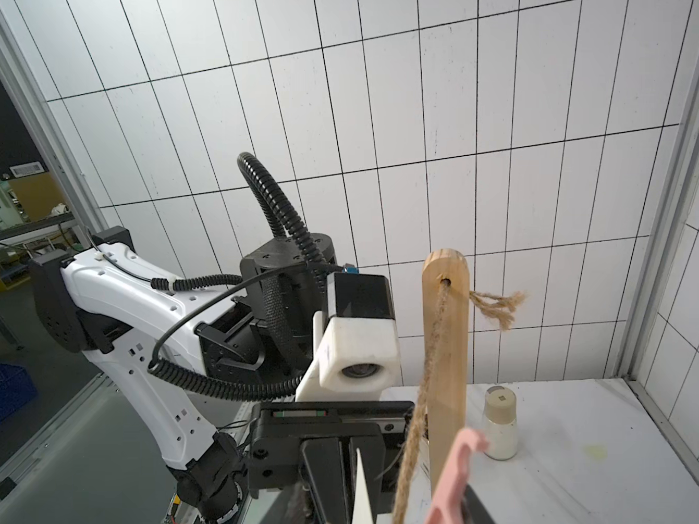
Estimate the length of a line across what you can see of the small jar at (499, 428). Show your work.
True size ~ 12.3 cm
Opposite edges: (498, 385), (501, 459)
Apparent size = sqrt((501 - 498)**2 + (459 - 385)**2) = 74 px
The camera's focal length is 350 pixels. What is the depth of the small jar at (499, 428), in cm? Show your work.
Distance from the camera = focal length * true size / apparent size = 350 * 12.3 / 74 = 58.2 cm
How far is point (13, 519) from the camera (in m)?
0.633
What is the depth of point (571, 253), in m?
0.643
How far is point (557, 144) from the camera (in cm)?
55.6
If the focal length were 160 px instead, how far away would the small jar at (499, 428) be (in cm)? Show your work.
Distance from the camera = focal length * true size / apparent size = 160 * 12.3 / 74 = 26.6 cm
